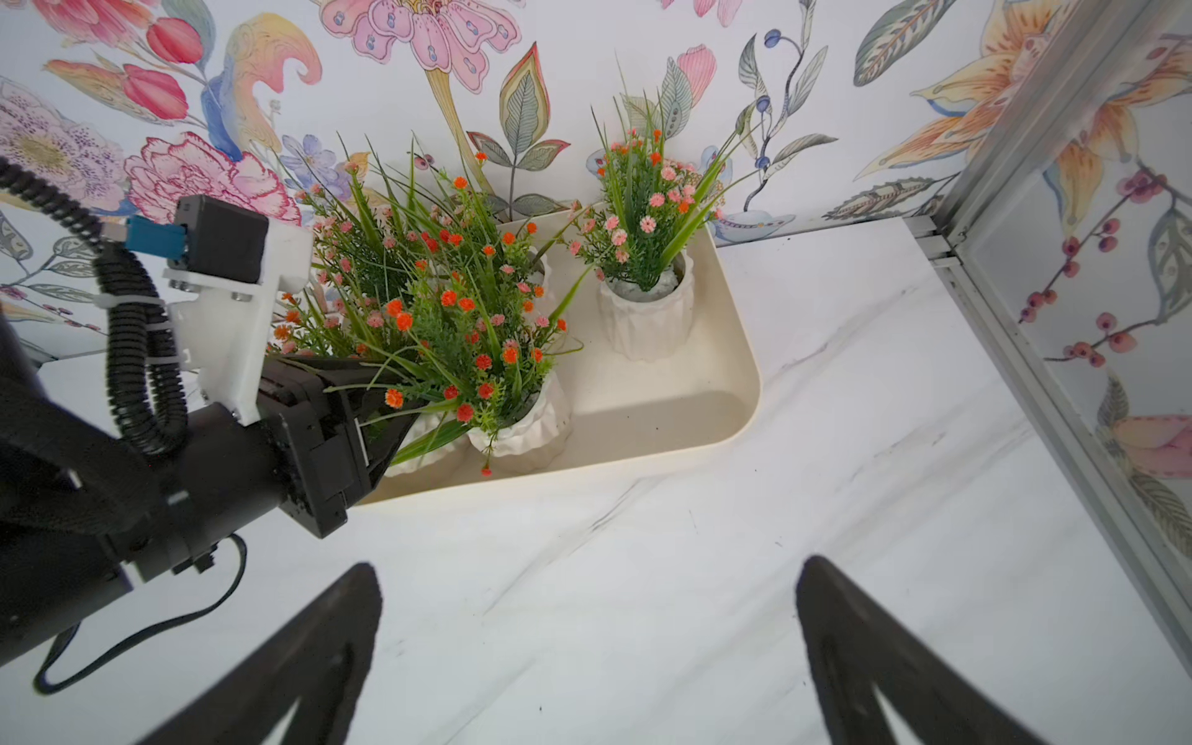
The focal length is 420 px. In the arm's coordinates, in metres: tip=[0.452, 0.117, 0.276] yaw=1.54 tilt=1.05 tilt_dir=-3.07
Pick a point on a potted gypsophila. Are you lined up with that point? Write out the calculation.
Potted gypsophila: at (660, 200)
Spot straight below the gripper: (642, 634)
Error right in the image ≈ 0.038 m
Error up in the image ≈ 0.241 m
Image right, in the arm's axes = (cos(yaw), sin(yaw)) = (cos(1.54), sin(1.54)) = (0.031, 1.000)
Image up, in the arm's axes = (-sin(yaw), cos(yaw)) = (-1.000, 0.031)
Move = error right * image right + error up * image up = 0.038 * (0.031, 1.000) + 0.241 * (-1.000, 0.031) = (-0.240, 0.045) m
Goal = tip + move = (0.452, 0.117) + (-0.240, 0.045) = (0.212, 0.162) m
Distance to move = sqrt((-0.240)^2 + 0.045^2) = 0.244 m
Lined up (within 0.02 m)? 0.244 >= 0.02, so no
